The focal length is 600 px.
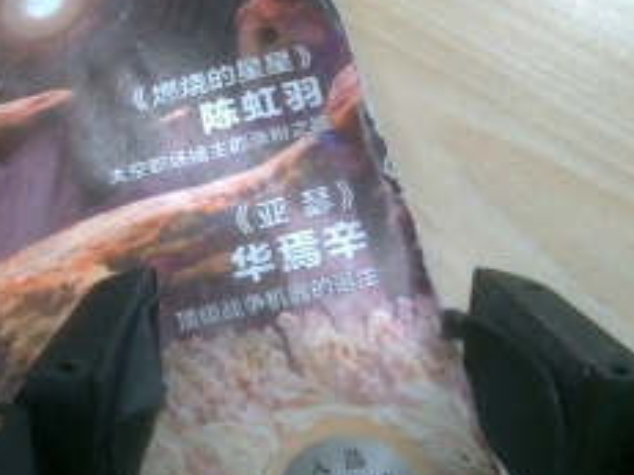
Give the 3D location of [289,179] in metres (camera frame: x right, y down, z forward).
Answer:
(-0.006, -0.012, 0.122)

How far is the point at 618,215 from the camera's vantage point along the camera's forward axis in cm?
12.9

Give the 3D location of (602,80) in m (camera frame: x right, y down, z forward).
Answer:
(0.063, -0.035, 0.142)

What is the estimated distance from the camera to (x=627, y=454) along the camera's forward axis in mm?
68

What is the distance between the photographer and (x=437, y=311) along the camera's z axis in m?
0.096

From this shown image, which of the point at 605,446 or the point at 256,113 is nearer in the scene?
the point at 605,446

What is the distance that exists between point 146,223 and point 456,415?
68mm

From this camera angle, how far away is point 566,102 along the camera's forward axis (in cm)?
14.0

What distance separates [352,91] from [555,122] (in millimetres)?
45

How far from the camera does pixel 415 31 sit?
14.7cm

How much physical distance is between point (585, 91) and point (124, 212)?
10.4 centimetres

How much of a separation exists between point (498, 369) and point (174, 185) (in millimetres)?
71

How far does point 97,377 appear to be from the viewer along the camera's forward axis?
2.51 inches

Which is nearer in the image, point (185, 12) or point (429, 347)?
point (429, 347)

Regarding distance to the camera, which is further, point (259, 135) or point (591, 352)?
point (259, 135)

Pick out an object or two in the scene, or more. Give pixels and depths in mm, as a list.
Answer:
- magazine (89, 149): 123 mm

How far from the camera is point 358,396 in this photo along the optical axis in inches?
3.54

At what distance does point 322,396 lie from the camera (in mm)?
90
